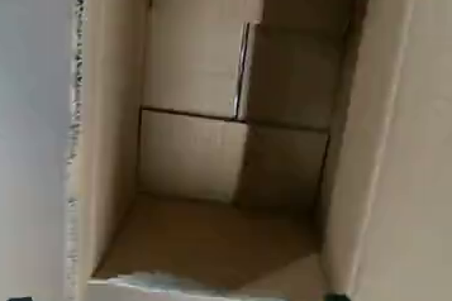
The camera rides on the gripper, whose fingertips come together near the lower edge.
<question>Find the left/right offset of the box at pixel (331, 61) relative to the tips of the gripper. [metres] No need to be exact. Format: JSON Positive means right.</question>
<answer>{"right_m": 0.14}</answer>
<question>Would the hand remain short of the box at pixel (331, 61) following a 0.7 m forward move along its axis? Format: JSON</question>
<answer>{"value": false}</answer>
